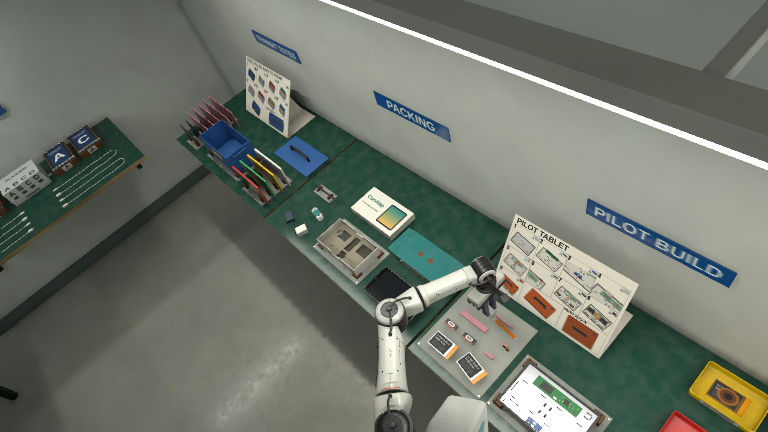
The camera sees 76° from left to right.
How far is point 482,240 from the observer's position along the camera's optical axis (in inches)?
75.18

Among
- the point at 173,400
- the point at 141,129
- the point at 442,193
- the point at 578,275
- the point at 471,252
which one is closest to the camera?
the point at 578,275

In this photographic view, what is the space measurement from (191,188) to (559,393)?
10.284 ft

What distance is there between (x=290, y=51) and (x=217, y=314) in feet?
5.39

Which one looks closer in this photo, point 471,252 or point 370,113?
point 471,252

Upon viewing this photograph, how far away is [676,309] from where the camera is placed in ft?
4.85

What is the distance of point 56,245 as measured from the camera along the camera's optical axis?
130.49 inches

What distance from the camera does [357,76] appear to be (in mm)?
1988

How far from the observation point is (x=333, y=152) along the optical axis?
2415mm

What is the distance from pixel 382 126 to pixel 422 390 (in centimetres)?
129.8

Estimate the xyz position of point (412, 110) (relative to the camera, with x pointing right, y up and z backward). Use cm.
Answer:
(10.6, 39.1, -183.6)

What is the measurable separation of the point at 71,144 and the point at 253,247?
4.116 ft

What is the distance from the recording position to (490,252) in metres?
1.87

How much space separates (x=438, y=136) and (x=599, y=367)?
0.94 meters

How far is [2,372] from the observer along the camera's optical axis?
10.337 feet

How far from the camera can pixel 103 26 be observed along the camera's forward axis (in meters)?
2.89

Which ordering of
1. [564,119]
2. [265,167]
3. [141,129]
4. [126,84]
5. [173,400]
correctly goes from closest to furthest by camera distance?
[564,119], [265,167], [173,400], [126,84], [141,129]

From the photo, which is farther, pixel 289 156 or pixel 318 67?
pixel 289 156

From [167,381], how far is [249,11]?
205.8cm

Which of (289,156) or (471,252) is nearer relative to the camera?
(471,252)

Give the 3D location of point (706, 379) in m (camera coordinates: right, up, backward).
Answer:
(0.936, -0.474, -1.438)

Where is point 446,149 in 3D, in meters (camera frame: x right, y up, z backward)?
(0.234, 0.249, -1.855)

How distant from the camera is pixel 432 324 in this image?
1.75 meters
